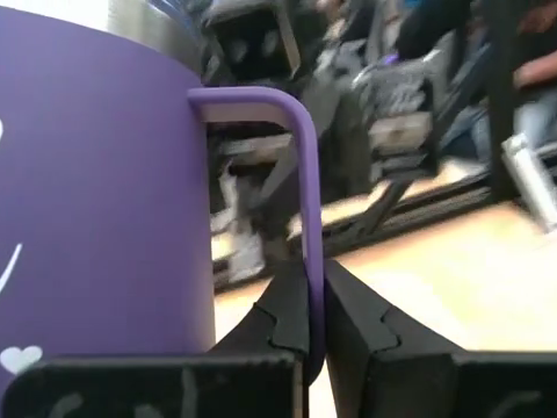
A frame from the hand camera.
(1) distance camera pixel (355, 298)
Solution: 7.8 cm
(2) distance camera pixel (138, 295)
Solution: 7.5 cm
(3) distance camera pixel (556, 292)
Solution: 42.0 cm
